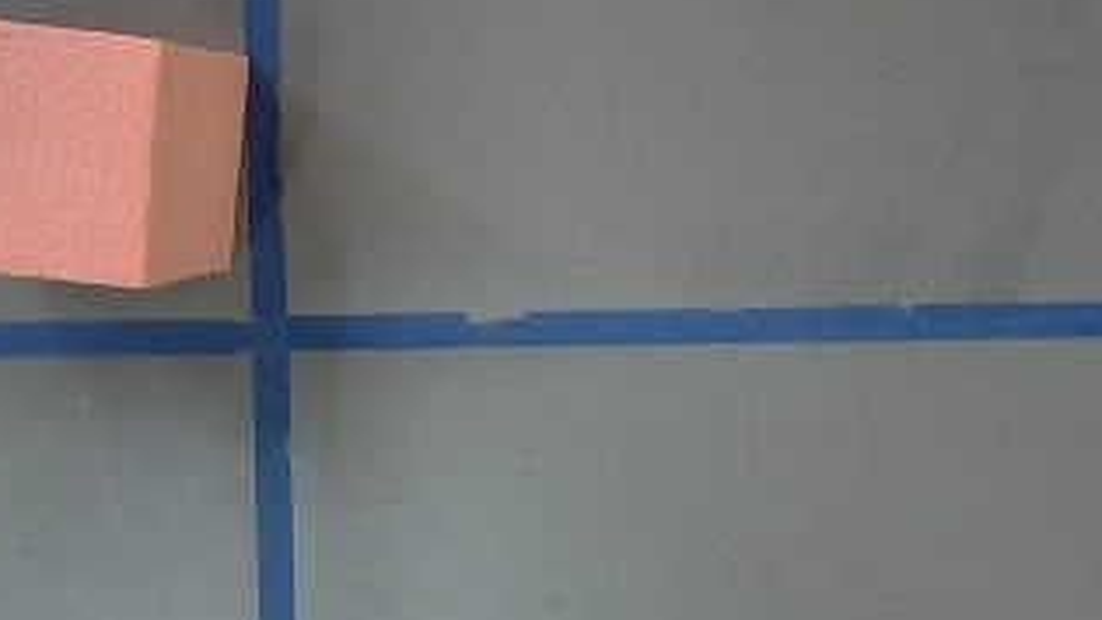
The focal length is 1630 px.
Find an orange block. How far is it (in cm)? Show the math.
Pixel: (75, 155)
Endpoints: (63, 278), (84, 33)
Apparent size = sqrt((84 - 63)**2 + (278 - 33)**2) = 246 px
Real size ~ 5.6 cm
Distance from the camera = focal length * real size / apparent size = 1630 * 5.6 / 246 = 37.1 cm
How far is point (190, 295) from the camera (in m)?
0.439
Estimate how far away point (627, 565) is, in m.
0.445
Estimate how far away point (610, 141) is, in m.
0.435
